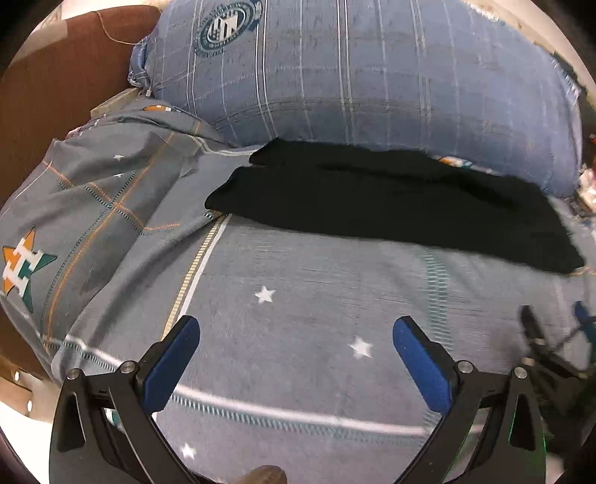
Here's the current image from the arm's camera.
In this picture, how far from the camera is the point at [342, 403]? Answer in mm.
130 millimeters.
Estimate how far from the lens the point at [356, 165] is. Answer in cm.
29.6 centimeters.
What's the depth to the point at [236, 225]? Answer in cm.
24.1 centimeters.
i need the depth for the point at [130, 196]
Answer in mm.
257 millimeters.
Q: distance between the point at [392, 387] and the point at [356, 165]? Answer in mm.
273 millimeters.
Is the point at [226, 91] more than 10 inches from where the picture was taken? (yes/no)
Yes.
